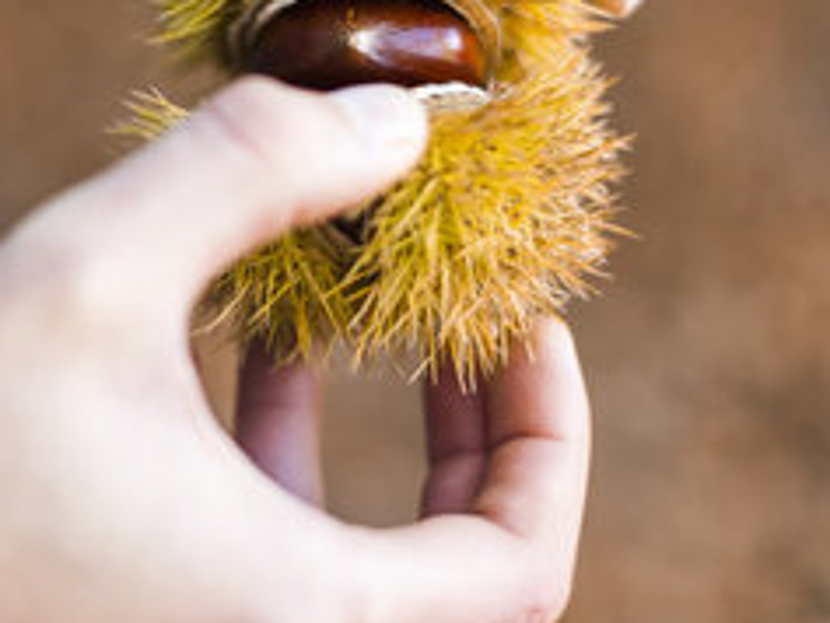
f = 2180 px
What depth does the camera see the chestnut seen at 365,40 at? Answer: Approx. 0.290 m
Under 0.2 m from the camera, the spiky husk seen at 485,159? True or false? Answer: False
